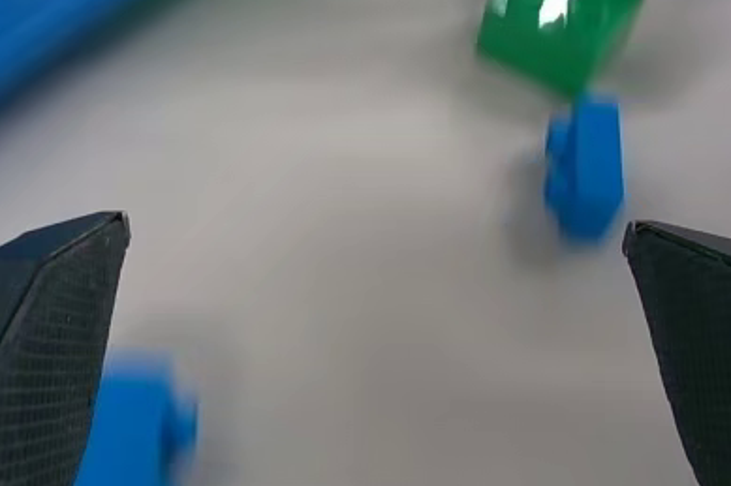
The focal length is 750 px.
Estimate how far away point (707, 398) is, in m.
0.081
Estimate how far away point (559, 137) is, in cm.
17.7
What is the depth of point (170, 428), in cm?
12.6
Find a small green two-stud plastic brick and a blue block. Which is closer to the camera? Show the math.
Small green two-stud plastic brick: pixel (559, 15), depth ≈ 19.2 cm
Blue block: pixel (583, 182), depth ≈ 16.0 cm
Depths: 16.0 < 19.2
Answer: blue block
